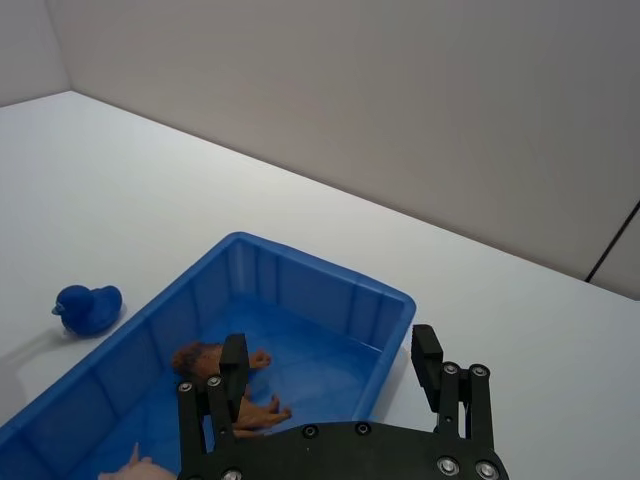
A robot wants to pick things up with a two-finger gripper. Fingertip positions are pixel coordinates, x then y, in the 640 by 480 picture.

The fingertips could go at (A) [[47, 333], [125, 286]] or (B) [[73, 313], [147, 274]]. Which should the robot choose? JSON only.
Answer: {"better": "A", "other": "finger_hits_object"}

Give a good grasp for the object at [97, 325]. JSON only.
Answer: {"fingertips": [[49, 329], [129, 293]]}

